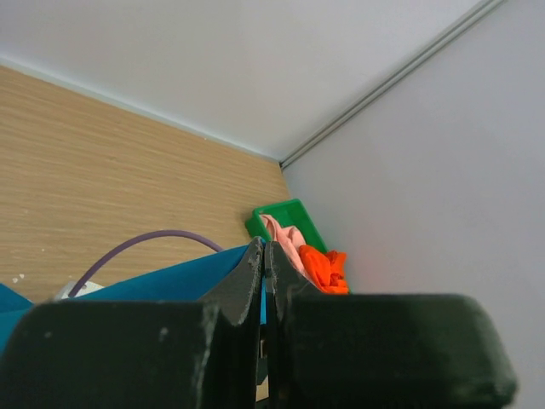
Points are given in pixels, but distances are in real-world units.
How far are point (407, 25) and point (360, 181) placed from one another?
0.446 metres

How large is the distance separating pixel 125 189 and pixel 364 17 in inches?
27.35

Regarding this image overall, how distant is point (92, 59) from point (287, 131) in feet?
1.986

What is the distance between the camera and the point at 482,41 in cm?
87.7

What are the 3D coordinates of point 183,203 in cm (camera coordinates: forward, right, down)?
(80.2, -21.5, -0.8)

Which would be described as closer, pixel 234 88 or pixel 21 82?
pixel 21 82

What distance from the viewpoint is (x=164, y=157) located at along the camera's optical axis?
83.2 cm

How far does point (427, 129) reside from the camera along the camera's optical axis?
0.939 metres

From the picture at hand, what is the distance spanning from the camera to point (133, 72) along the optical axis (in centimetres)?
77.1

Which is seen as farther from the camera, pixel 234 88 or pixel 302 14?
pixel 234 88

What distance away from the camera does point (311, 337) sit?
0.032 meters

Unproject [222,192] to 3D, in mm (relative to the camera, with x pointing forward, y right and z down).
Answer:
(923, -139, -37)

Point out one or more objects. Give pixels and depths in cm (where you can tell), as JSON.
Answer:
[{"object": "teal cloth", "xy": [163, 276]}, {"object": "tray", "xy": [285, 214], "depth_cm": 108.1}]

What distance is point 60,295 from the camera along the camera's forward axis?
512 mm

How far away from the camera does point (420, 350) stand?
0.031 m

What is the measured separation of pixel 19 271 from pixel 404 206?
34.81 inches

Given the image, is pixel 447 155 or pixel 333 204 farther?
pixel 333 204

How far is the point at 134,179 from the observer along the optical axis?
0.735 meters
